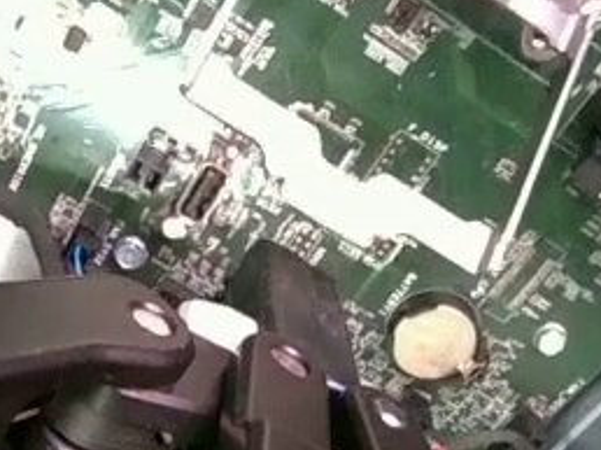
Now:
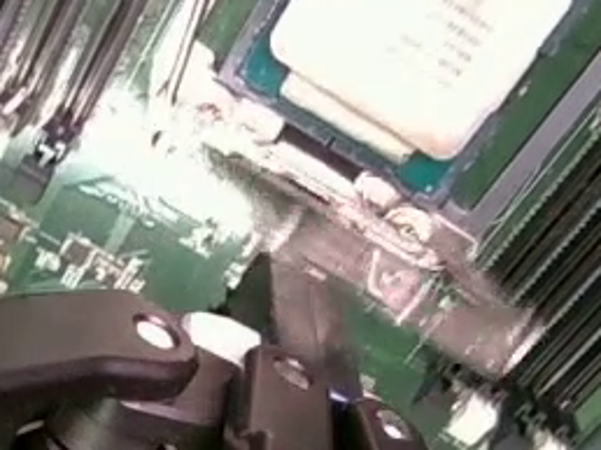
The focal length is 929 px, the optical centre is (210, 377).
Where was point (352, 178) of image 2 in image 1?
out of view
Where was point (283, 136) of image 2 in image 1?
out of view
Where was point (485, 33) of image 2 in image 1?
out of view
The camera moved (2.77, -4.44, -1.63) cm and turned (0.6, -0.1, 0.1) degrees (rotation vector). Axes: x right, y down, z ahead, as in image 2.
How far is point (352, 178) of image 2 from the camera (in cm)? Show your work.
Same point in image 1: out of view, so can't triangulate
Depth by eye ≈ 18.5 cm
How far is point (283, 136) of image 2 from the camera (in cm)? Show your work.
Same point in image 1: out of view, so can't triangulate
Depth by eye ≈ 18.1 cm
